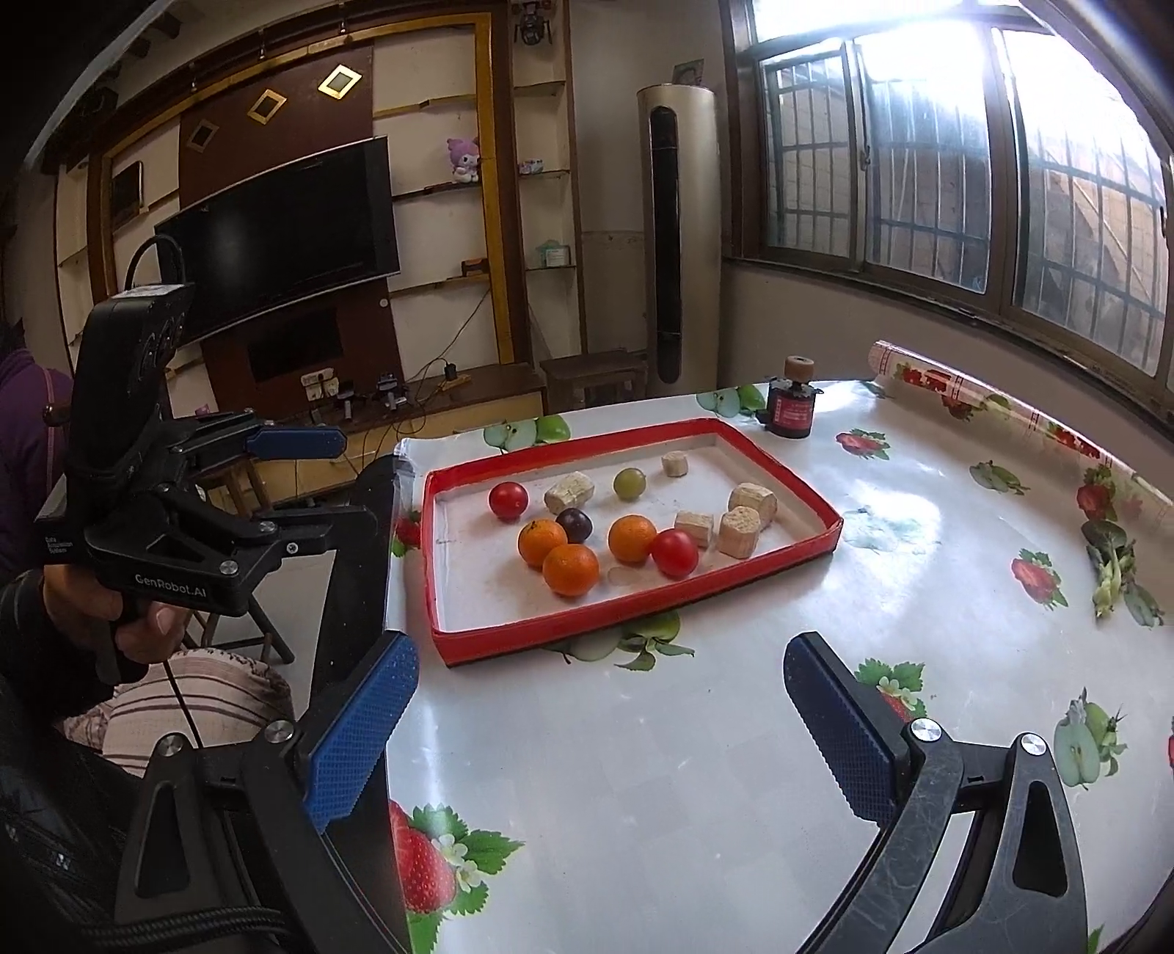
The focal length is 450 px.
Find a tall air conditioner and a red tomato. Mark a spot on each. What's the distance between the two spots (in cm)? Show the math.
Tall air conditioner: at (690, 220), depth ≈ 167.4 cm
Red tomato: at (674, 551), depth ≈ 29.8 cm
Gap in the image plane ≈ 133.1 cm
Depth gap = 167.4 − 29.8 = 137.6 cm
Straight-line distance = √(gap in the image plane² + depth gap²) = √(133.1² + 137.6²) = 191.4 cm
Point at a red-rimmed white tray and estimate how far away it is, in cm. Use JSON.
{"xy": [491, 604], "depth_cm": 29.4}
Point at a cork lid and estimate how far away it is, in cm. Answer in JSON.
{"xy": [800, 369], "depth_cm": 44.6}
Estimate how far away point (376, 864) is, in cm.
12.5
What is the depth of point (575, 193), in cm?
169.0
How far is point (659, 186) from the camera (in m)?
1.61
